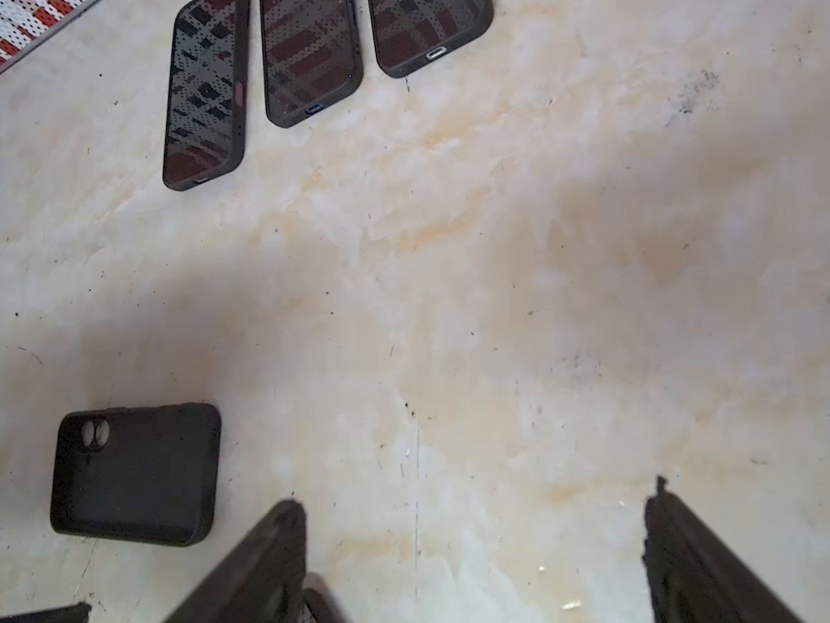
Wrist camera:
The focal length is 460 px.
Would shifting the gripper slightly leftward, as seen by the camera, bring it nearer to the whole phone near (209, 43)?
yes
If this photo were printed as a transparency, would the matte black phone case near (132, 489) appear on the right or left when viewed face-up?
left
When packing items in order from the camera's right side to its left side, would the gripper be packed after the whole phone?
no
